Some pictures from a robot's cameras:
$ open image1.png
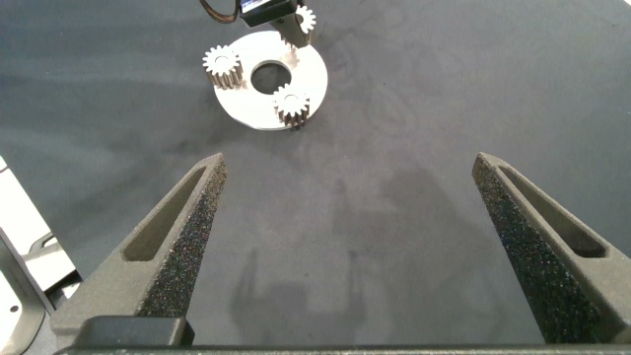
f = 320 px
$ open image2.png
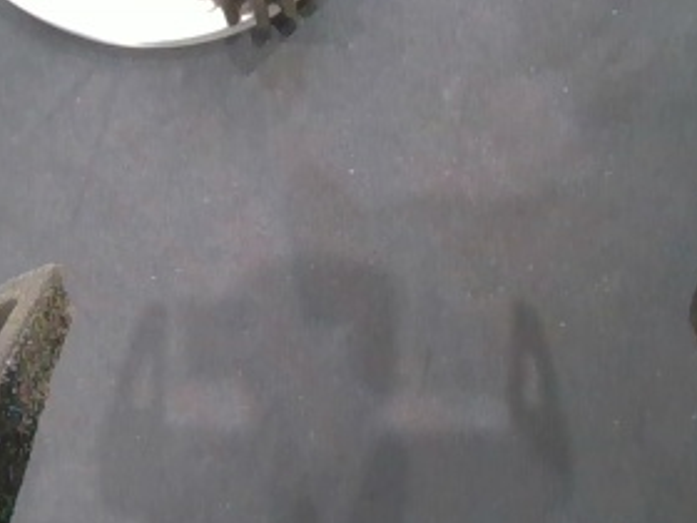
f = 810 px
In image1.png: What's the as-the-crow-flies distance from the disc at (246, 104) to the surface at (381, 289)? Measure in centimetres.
25.7

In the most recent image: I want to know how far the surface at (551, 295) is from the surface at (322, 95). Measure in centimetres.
8.5

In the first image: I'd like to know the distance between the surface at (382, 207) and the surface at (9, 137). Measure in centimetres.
42.3

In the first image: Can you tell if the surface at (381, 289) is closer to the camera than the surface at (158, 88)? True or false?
True

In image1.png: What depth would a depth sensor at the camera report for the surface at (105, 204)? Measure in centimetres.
34.0

